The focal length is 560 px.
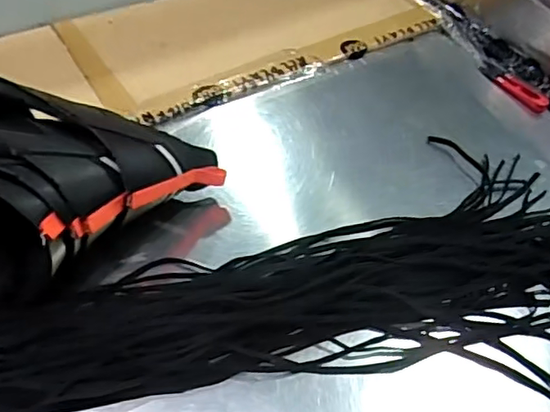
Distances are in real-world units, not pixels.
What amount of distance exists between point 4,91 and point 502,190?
45.3cm

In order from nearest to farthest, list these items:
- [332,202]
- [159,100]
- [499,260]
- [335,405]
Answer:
[335,405] → [499,260] → [332,202] → [159,100]

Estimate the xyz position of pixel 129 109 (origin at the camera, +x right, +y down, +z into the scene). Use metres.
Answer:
(-0.149, -0.098, 0.619)

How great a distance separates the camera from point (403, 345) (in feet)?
1.453

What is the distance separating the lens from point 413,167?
583 millimetres

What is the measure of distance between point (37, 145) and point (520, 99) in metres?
0.508

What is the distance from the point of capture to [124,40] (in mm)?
706

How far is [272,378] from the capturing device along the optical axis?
42.8cm

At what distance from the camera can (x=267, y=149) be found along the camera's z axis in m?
0.595

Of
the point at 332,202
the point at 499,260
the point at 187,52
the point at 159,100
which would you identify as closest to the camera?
the point at 499,260

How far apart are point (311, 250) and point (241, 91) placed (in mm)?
227

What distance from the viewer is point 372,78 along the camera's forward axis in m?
0.665

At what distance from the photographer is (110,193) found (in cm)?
45.8

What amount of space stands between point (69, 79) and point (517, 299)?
1.705ft

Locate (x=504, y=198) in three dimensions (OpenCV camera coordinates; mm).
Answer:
(230, -8, 541)

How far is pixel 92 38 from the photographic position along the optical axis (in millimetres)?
704

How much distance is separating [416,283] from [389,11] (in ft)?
1.340

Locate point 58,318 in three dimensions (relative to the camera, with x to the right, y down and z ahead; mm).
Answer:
(-168, 90, 451)

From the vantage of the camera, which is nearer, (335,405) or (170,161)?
(335,405)

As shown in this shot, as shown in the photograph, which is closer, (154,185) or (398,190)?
(154,185)

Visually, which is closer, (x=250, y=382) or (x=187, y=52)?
(x=250, y=382)

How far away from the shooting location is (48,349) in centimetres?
43.4

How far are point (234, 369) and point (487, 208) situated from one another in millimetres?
289
